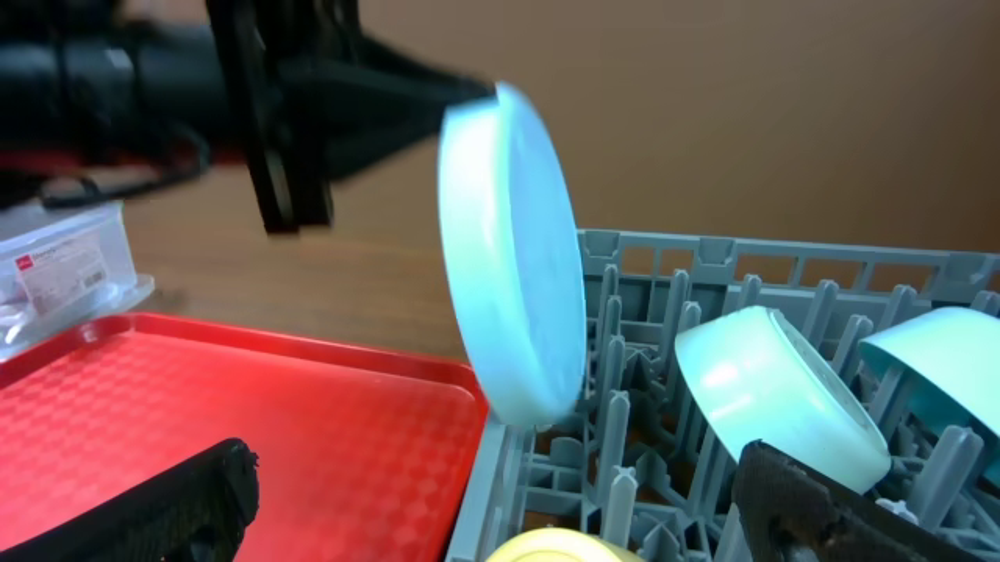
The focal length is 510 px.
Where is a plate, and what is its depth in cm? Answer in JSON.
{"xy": [508, 252], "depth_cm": 17.8}
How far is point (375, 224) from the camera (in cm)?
68.4
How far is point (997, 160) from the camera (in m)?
0.499
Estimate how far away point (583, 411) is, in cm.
36.1
